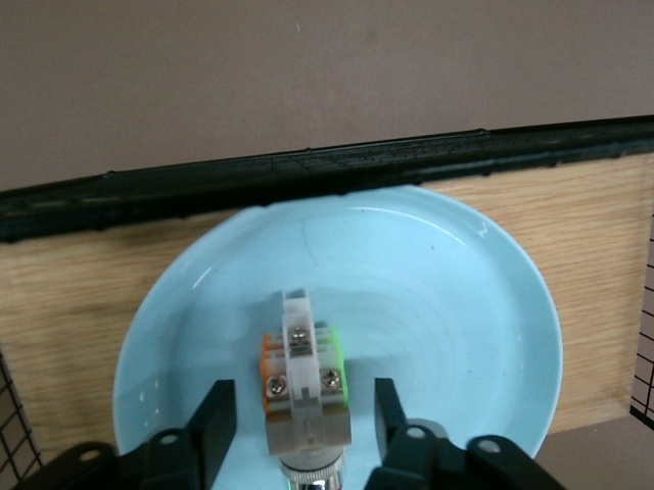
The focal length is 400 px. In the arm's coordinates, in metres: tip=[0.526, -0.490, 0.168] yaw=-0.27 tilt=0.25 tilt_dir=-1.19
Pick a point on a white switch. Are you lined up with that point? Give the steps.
White switch: at (304, 379)
Where the gripper would land: (305, 399)
Error right in the image ≈ -0.001 m
Error up in the image ≈ 0.024 m
Image right, in the arm's axes = (cos(yaw), sin(yaw)) = (cos(-0.27), sin(-0.27)) = (0.964, -0.267)
Image up, in the arm's axes = (-sin(yaw), cos(yaw)) = (0.267, 0.964)
Move = error right * image right + error up * image up = -0.001 * (0.964, -0.267) + 0.024 * (0.267, 0.964) = (0.005, 0.023) m
Target = tip + move = (0.526, -0.490) + (0.005, 0.023) = (0.531, -0.467) m
Length of the move = sqrt(0.005^2 + 0.023^2) = 0.024 m
Lined up (within 0.02 m)? 0.024 >= 0.02, so no
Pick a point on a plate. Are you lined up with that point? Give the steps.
Plate: at (451, 295)
Where the gripper would land: (305, 399)
Error right in the image ≈ 0.069 m
Error up in the image ≈ 0.035 m
Image right, in the arm's axes = (cos(yaw), sin(yaw)) = (cos(-0.27), sin(-0.27)) = (0.964, -0.267)
Image up, in the arm's axes = (-sin(yaw), cos(yaw)) = (0.267, 0.964)
Move = error right * image right + error up * image up = 0.069 * (0.964, -0.267) + 0.035 * (0.267, 0.964) = (0.076, 0.015) m
Target = tip + move = (0.526, -0.490) + (0.076, 0.015) = (0.602, -0.475) m
Length of the move = sqrt(0.076^2 + 0.015^2) = 0.077 m
Lined up (within 0.02 m)? 0.077 >= 0.02, so no
